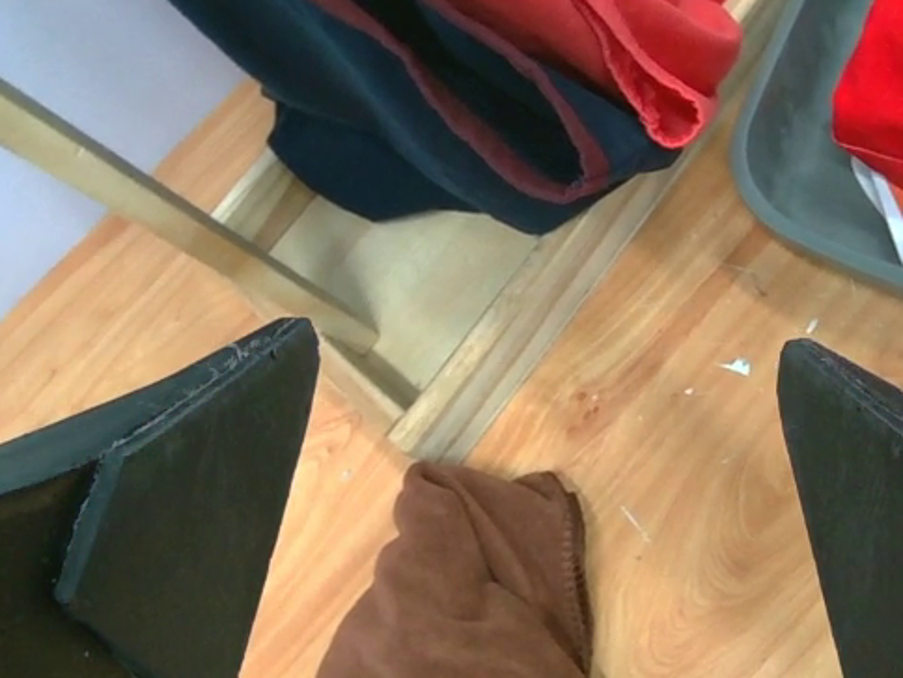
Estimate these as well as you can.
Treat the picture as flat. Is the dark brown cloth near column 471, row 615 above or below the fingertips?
Below.
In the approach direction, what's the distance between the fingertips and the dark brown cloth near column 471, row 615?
2.1 centimetres.
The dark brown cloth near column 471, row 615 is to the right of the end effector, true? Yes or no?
No.
